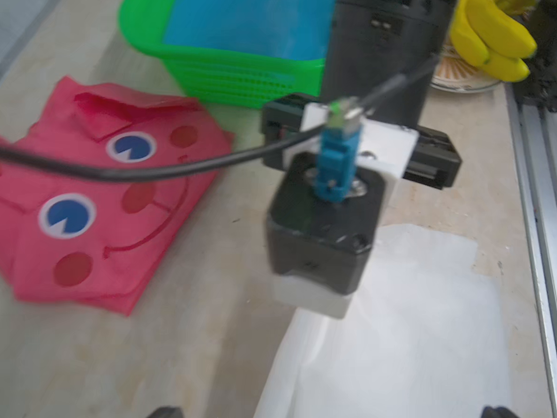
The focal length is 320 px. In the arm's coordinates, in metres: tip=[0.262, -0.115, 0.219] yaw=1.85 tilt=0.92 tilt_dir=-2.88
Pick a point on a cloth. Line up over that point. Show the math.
Cloth: at (74, 238)
Where the gripper would land: (316, 402)
Error right in the picture ≈ -0.242 m
Error up in the picture ≈ 0.136 m
Picture right, in the arm's axes = (cos(yaw), sin(yaw)) = (cos(1.85), sin(1.85)) = (-0.276, 0.961)
Picture up, in the arm's axes = (-sin(yaw), cos(yaw)) = (-0.961, -0.276)
Move = error right × picture right + error up × picture up = -0.242 × (-0.276, 0.961) + 0.136 × (-0.961, -0.276) = (-0.064, -0.270) m
Goal = tip + move = (0.262, -0.115) + (-0.064, -0.270) = (0.198, -0.385) m
Length of the move = √((-0.064)² + (-0.270)²) = 0.277 m
Lined up before the move (within 0.02 m)? 0.277 ≥ 0.02, so no
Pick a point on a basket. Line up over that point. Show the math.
Basket: at (218, 75)
Where the gripper would land: (316, 402)
Error right in the picture ≈ -0.113 m
Error up in the picture ≈ 0.312 m
Picture right, in the arm's axes = (cos(yaw), sin(yaw)) = (cos(1.85), sin(1.85)) = (-0.276, 0.961)
Picture up, in the arm's axes = (-sin(yaw), cos(yaw)) = (-0.961, -0.276)
Move = error right × picture right + error up × picture up = -0.113 × (-0.276, 0.961) + 0.312 × (-0.961, -0.276) = (-0.269, -0.195) m
Goal = tip + move = (0.262, -0.115) + (-0.269, -0.195) = (-0.007, -0.310) m
Length of the move = √((-0.269)² + (-0.195)²) = 0.332 m
Lined up before the move (within 0.02 m)? 0.332 ≥ 0.02, so no
